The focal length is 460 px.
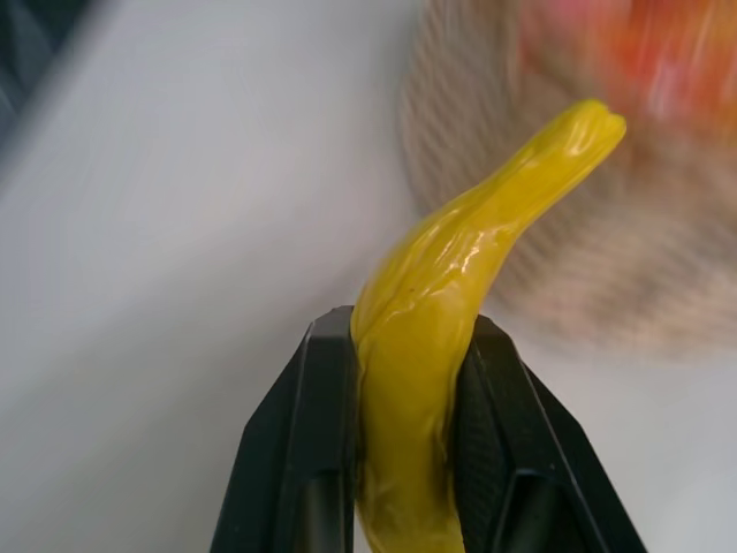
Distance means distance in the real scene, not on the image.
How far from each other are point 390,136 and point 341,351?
17.4 centimetres

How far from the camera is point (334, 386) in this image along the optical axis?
2.42 inches

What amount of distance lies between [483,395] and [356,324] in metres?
0.022

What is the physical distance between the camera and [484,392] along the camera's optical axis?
0.204ft

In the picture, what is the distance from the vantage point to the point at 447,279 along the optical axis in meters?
0.069

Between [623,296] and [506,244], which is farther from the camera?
[623,296]

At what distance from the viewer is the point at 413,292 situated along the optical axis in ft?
0.226

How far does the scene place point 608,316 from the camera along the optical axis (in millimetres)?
164

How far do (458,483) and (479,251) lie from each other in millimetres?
36

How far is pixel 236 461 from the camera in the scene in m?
0.059

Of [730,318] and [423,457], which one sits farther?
[730,318]

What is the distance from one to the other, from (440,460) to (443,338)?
20 mm

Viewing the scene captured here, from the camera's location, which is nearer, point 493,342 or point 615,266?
point 493,342

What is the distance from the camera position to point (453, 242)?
0.070m

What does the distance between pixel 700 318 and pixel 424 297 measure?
12.8 centimetres

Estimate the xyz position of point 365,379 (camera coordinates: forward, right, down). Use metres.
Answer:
(0.069, 0.000, 0.016)

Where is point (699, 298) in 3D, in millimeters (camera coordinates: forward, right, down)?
(138, 104, 7)

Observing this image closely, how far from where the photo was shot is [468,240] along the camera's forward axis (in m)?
0.070

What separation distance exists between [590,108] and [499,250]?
1.14 inches

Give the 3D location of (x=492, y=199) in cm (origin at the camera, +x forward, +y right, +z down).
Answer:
(7.2, 2.1, -1.2)

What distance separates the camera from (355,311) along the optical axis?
76 millimetres
